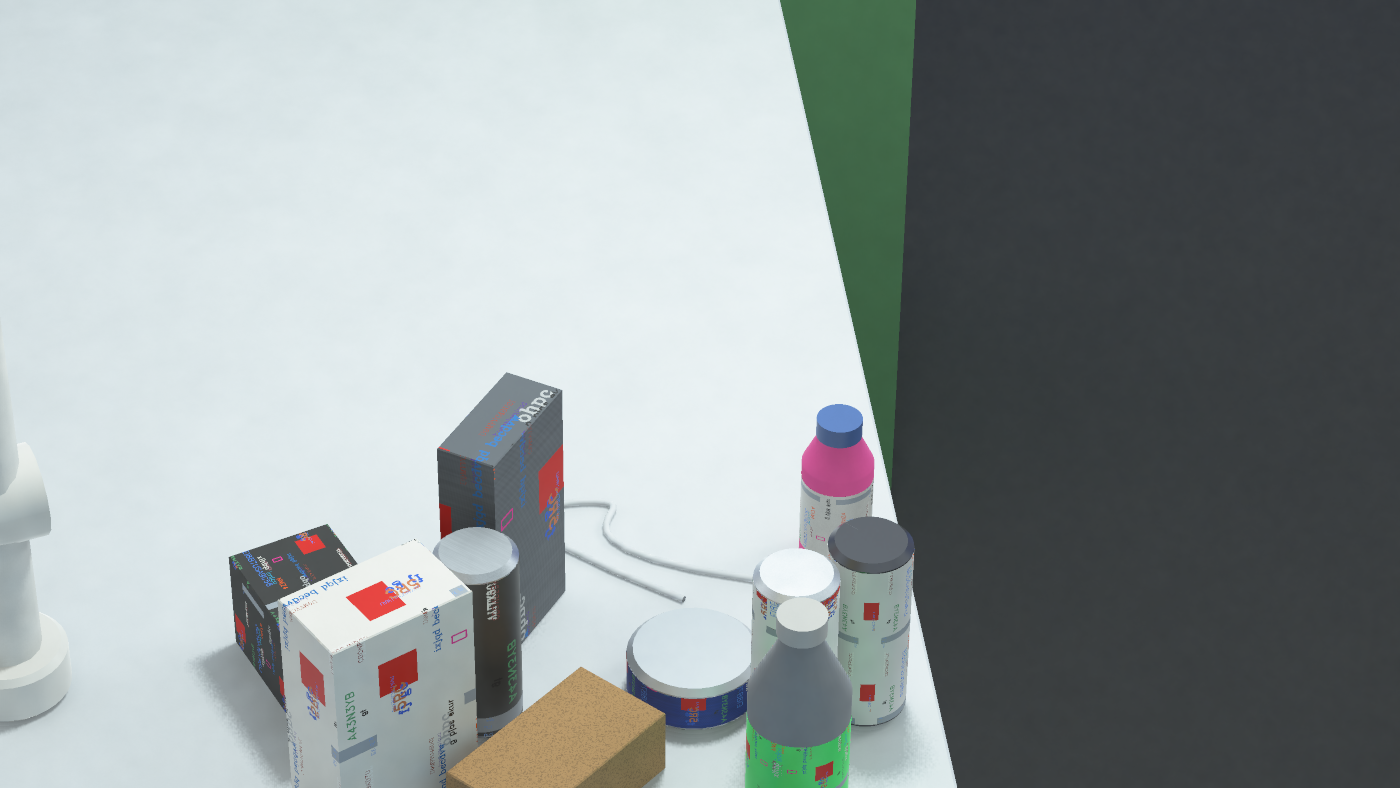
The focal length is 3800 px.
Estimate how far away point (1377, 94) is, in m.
4.50
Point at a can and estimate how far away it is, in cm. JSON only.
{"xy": [874, 614], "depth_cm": 232.6}
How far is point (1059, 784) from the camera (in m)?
3.55
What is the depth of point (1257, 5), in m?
4.65
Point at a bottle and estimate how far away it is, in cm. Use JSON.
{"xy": [799, 706], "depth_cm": 219.5}
